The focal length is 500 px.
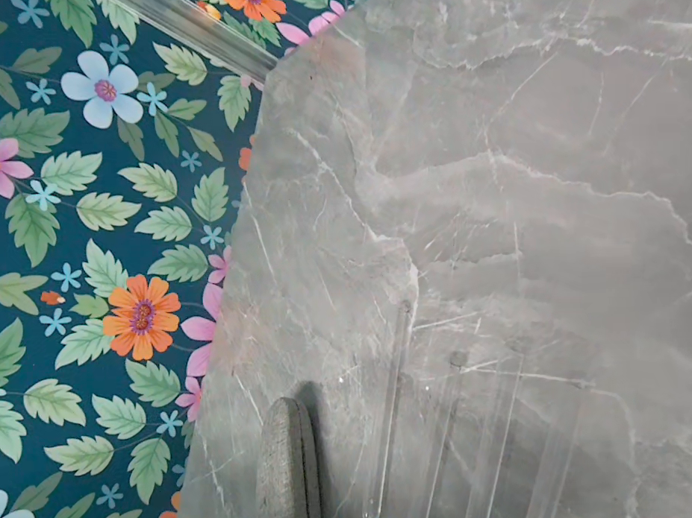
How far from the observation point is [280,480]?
1.365ft

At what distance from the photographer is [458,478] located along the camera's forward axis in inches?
12.48

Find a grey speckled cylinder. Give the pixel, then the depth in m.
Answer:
(287, 483), 0.410 m

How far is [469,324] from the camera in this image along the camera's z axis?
0.345m

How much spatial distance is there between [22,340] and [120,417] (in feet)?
0.469

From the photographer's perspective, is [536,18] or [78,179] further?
[78,179]

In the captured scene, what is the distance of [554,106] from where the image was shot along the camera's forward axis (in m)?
0.338

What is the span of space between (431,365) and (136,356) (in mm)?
493

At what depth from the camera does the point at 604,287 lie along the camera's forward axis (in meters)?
0.272

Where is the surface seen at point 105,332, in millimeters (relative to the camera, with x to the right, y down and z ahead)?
(-308, 93, 699)

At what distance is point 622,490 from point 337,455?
246 mm

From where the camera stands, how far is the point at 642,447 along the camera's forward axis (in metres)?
0.232

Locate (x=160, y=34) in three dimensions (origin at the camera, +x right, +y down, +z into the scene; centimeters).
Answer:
(-25.0, -28.7, 76.1)

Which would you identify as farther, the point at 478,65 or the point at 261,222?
the point at 261,222

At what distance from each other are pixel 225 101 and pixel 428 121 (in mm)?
452

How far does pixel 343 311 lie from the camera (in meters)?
0.473

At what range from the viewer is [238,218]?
73.0 centimetres

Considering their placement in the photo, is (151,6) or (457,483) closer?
(457,483)
